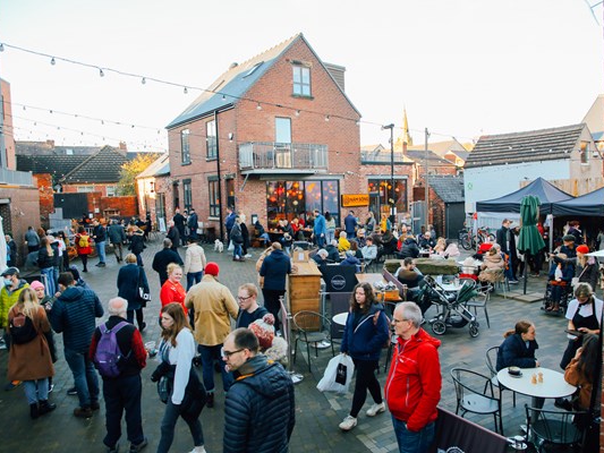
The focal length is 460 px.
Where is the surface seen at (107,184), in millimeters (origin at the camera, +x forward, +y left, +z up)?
(43401, 18258, 3992)

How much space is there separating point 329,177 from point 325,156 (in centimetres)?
136

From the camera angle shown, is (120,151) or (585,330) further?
(120,151)

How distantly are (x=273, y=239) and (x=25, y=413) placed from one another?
51.2 ft

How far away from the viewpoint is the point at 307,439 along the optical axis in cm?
506

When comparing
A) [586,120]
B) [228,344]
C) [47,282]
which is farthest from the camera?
[586,120]

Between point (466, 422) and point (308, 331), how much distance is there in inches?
201

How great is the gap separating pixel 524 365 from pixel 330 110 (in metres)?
20.6

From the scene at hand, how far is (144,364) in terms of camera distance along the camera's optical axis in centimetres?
483

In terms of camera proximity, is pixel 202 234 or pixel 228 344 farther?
pixel 202 234

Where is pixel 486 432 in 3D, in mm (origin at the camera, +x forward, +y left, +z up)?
(3238, -1321, -1470)

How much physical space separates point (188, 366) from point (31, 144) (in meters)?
66.3

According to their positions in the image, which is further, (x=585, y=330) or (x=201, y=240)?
(x=201, y=240)

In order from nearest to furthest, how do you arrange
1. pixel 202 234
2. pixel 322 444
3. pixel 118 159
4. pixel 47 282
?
pixel 322 444, pixel 47 282, pixel 202 234, pixel 118 159

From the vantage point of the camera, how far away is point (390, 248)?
15395mm

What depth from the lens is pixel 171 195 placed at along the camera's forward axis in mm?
29290

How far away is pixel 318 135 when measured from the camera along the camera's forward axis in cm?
2378

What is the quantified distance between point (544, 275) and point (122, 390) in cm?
1302

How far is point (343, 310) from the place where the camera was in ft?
26.6

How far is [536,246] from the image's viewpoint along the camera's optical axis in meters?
11.1

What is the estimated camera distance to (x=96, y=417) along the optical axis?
575 centimetres

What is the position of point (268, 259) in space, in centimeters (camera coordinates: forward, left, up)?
(787, 58, -57)

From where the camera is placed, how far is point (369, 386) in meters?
5.36
